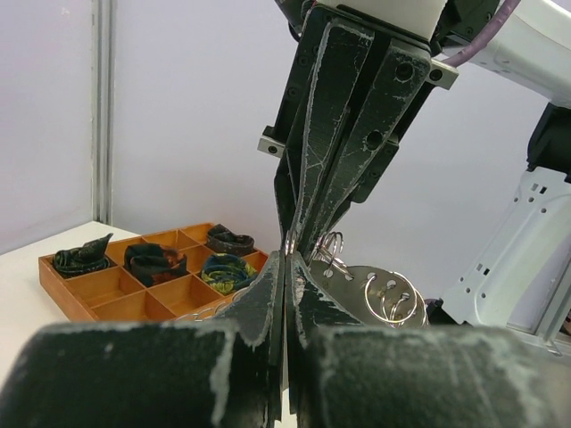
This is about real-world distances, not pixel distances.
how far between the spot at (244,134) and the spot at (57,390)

73.7 centimetres

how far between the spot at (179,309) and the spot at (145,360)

57.8 centimetres

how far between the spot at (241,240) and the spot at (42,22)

53.5 centimetres

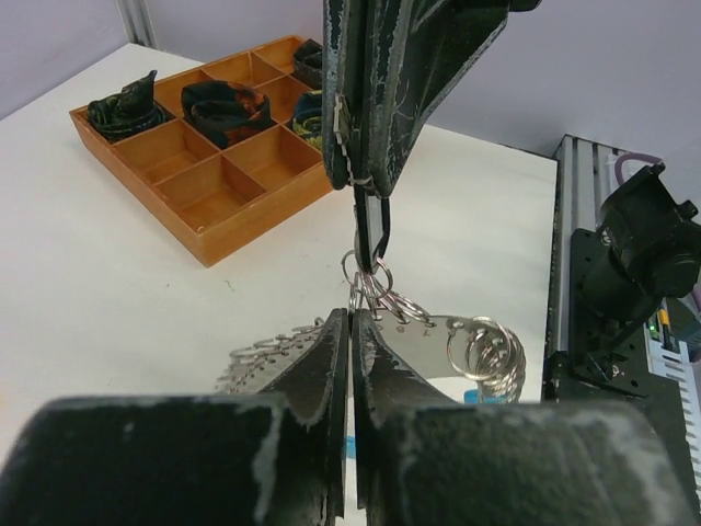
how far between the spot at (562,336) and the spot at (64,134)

63.4 centimetres

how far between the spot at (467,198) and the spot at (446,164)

6.7 centimetres

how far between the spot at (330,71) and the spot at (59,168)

53.6 centimetres

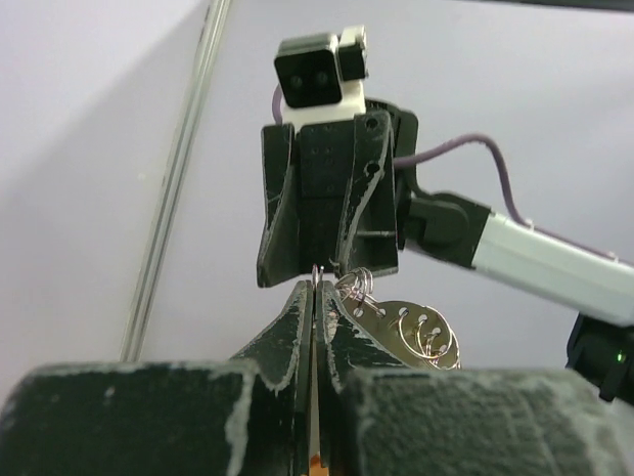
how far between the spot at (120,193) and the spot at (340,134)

66.3 centimetres

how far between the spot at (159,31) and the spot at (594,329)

85.0 centimetres

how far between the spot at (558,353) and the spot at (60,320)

89.1 centimetres

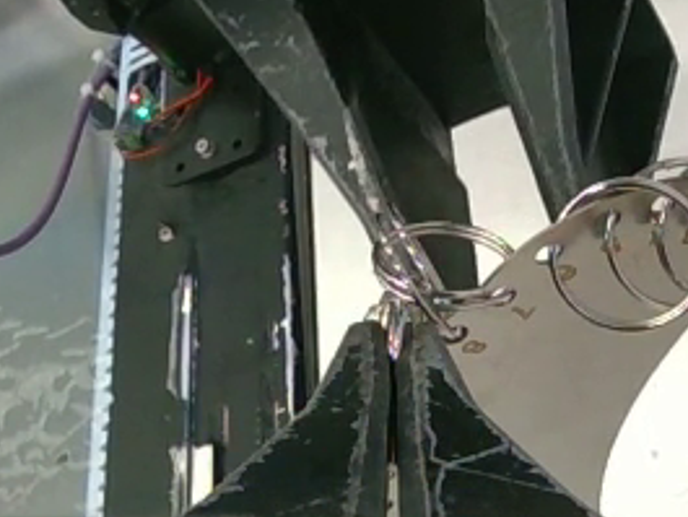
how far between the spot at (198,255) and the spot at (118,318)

5.9 centimetres

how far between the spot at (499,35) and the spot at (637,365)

6.3 centimetres

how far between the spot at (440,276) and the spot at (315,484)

11.4 centimetres

